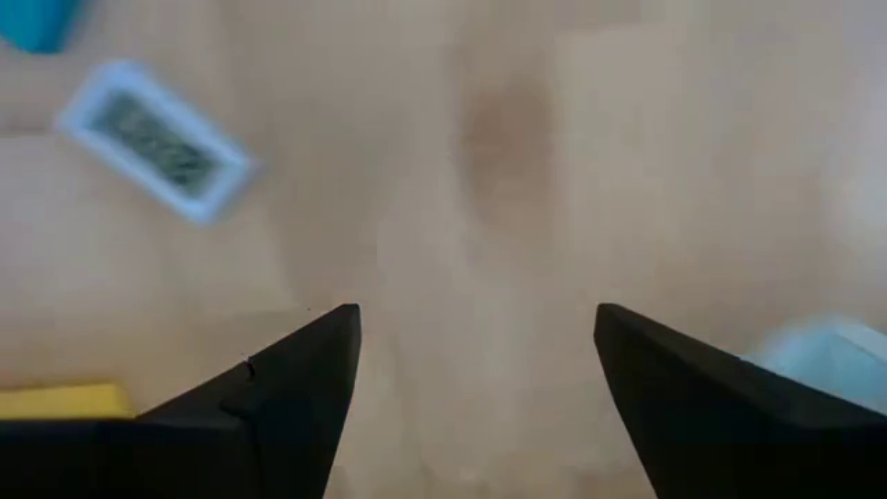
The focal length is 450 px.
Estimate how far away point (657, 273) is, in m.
0.243
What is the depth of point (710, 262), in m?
0.244
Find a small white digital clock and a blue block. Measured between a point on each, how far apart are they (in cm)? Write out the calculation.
Small white digital clock: pixel (128, 118), depth ≈ 18.1 cm
Blue block: pixel (29, 33), depth ≈ 16.9 cm
Gap in the image plane ≈ 4.0 cm
Depth gap = 18.1 - 16.9 = 1.2 cm
Total distance = sqrt(gap in the image plane^2 + depth gap^2) = sqrt(4.0^2 + 1.2^2) = 4.2 cm
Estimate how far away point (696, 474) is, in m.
0.072
